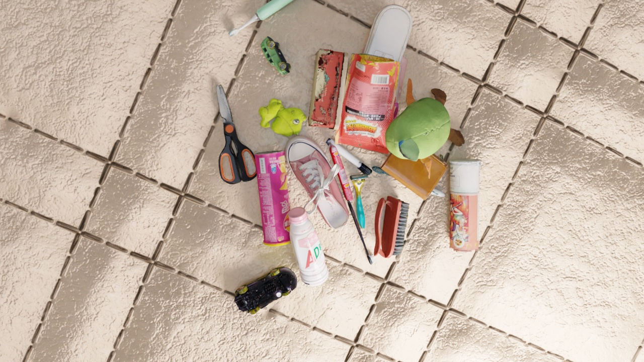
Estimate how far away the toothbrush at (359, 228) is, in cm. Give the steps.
Opposite edges: (348, 200), (372, 263)
Actual size across the line of sight ≈ 16.1 cm
Apparent size = √((372 - 348)² + (263 - 200)²) = 67 px
Focal length ≈ 460 px
Distance = focal length × actual size / apparent size = 460 × 16.1 / 67 = 110.5 cm
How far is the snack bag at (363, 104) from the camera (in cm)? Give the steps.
Opposite edges: (378, 56), (361, 148)
Actual size across the line of sight ≈ 20.4 cm
Apparent size = √((378 - 361)² + (148 - 56)²) = 94 px
Distance = focal length × actual size / apparent size = 460 × 20.4 / 94 = 99.8 cm
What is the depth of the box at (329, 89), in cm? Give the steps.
Opposite edges: (334, 50), (323, 127)
Actual size across the line of sight ≈ 17.2 cm
Apparent size = √((334 - 323)² + (127 - 50)²) = 78 px
Distance = focal length × actual size / apparent size = 460 × 17.2 / 78 = 101.4 cm
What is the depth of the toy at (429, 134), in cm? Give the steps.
Opposite edges: (439, 89), (409, 160)
Actual size across the line of sight ≈ 17.2 cm
Apparent size = √((439 - 409)² + (160 - 89)²) = 77 px
Distance = focal length × actual size / apparent size = 460 × 17.2 / 77 = 102.8 cm
